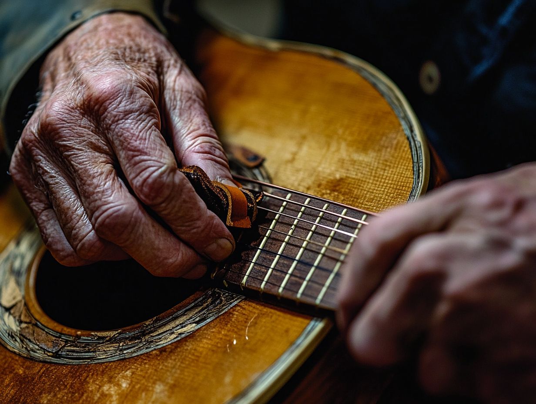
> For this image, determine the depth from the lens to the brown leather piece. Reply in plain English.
It's roughly 29.9 centimeters from the lens.
